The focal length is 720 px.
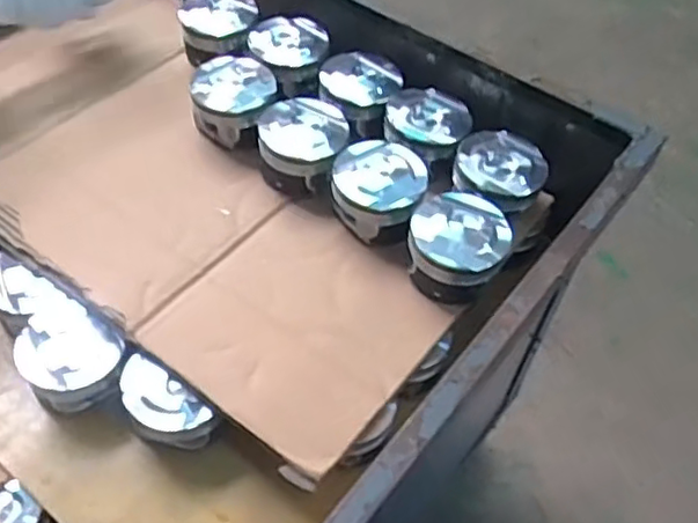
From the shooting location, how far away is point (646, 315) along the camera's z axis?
4.433 feet

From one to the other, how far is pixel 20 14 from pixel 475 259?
19.90 inches

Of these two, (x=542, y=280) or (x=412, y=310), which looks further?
(x=412, y=310)

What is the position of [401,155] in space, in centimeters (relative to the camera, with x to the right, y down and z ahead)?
(4.7, -9.7, 65.5)

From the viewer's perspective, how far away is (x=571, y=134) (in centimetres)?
66.5

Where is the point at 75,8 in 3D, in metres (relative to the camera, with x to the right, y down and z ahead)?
(-0.282, -0.261, 0.739)

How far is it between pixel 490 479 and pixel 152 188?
0.710 m

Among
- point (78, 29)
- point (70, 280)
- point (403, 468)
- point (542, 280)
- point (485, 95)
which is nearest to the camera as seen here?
point (403, 468)

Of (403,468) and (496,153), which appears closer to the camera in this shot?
(403,468)

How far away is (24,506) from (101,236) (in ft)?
0.766

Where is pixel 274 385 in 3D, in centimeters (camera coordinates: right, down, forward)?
(-5.8, 9.8, 56.5)

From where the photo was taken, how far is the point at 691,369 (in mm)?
1289

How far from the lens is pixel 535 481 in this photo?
1131 millimetres

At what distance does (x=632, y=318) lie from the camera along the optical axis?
4.464ft

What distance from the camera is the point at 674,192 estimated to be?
144.1 centimetres

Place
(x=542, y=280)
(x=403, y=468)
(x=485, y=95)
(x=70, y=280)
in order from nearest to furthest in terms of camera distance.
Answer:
(x=403, y=468) < (x=542, y=280) < (x=70, y=280) < (x=485, y=95)

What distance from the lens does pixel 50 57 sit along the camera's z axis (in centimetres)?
77.7

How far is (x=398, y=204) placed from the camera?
62.3 cm

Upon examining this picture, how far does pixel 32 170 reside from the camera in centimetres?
68.5

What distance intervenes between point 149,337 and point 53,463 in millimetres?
129

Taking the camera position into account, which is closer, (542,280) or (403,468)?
(403,468)

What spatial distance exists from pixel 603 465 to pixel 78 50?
38.10 inches

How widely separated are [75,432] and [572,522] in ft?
2.692
